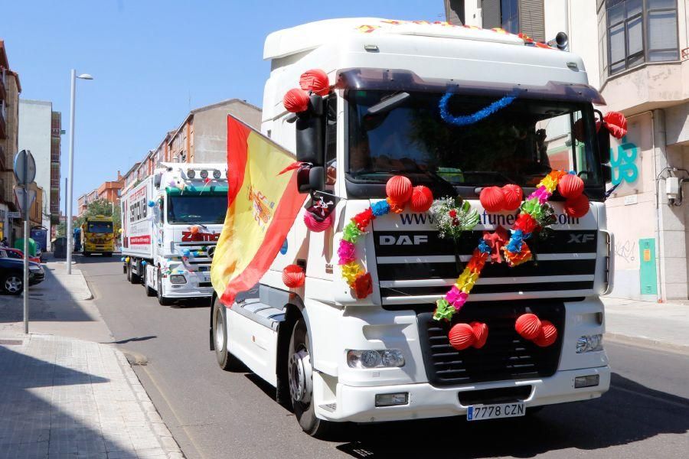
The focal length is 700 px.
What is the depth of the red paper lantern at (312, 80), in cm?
550.0
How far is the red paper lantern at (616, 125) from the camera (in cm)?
614.5
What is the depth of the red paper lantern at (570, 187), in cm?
561.7
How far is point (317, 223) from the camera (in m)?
5.535
